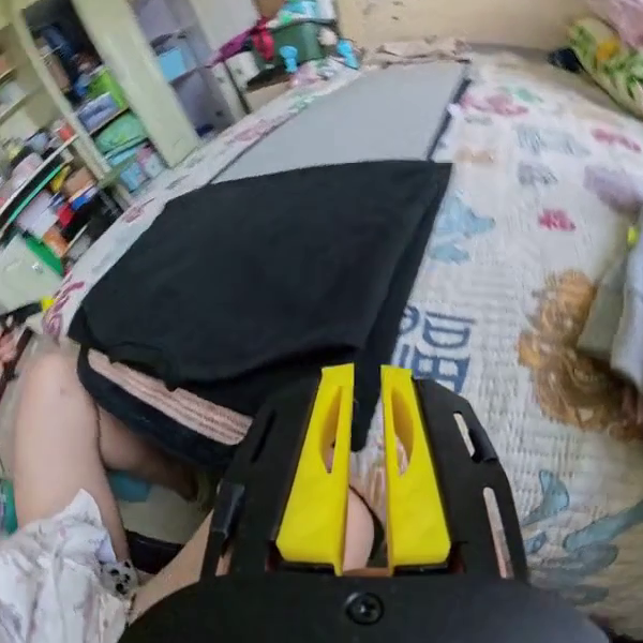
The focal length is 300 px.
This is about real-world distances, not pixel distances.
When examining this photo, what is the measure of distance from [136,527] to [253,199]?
145.4 centimetres

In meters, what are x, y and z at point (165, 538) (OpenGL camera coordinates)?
(-0.720, -0.877, -0.994)

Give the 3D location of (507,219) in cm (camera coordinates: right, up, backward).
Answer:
(30.7, 18.9, -44.3)

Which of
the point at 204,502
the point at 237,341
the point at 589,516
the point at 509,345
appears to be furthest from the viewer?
the point at 204,502

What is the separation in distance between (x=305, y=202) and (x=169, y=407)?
1.520 feet

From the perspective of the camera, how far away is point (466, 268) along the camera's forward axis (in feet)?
1.326

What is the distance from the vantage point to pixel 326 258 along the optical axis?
47.9cm

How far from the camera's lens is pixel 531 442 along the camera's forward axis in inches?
9.62

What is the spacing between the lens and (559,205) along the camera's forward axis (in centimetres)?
42.8

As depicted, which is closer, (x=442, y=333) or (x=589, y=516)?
(x=589, y=516)

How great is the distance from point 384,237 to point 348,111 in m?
0.833

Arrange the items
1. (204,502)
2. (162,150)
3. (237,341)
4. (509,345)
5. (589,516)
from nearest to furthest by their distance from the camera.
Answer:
(589,516)
(509,345)
(237,341)
(204,502)
(162,150)

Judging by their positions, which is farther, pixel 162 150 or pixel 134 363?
pixel 162 150

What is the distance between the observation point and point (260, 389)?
382 mm

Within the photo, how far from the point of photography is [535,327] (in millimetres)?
315

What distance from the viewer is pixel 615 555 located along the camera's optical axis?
14.0 centimetres

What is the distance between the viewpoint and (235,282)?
0.518 meters

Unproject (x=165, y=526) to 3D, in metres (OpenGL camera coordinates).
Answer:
(-0.723, -0.838, -1.028)

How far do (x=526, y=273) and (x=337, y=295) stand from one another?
275 millimetres

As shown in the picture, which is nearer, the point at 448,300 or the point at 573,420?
the point at 573,420

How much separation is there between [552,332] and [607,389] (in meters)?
0.099

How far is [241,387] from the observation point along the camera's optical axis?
397mm

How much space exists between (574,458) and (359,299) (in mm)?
328
